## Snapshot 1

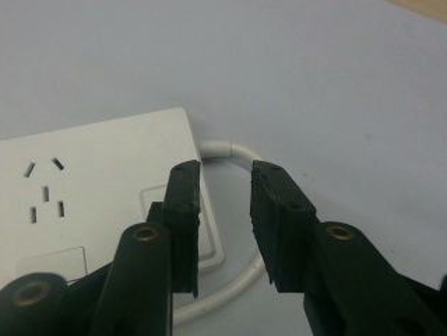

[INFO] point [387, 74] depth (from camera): 8.6 inches
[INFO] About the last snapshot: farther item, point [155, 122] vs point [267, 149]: Point [267, 149]
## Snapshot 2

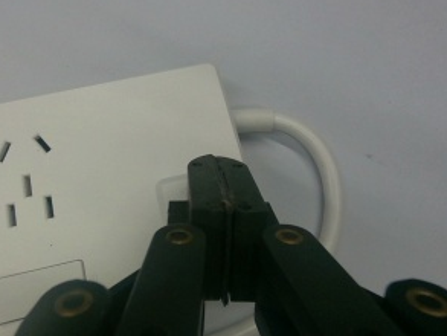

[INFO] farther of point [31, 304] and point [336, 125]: Point [336, 125]
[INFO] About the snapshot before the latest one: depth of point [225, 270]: 6.3 inches
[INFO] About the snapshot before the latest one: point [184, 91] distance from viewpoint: 7.8 inches
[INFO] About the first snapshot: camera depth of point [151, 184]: 5.8 inches
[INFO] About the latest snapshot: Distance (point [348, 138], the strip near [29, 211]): 5.3 inches
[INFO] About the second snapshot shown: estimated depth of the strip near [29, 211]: 4.2 inches
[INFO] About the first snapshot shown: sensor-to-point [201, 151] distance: 6.8 inches
